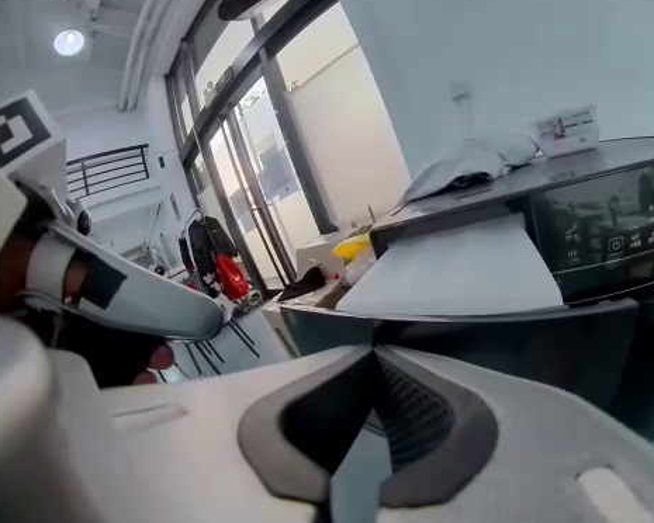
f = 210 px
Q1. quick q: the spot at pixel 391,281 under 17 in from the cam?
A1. yes

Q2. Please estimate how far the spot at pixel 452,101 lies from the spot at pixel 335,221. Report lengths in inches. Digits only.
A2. 51.1

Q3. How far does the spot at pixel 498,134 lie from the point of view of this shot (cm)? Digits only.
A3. 31.0

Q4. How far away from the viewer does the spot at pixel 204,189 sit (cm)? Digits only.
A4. 307.9

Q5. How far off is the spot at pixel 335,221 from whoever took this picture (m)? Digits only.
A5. 1.847

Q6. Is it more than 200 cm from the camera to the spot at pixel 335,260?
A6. no

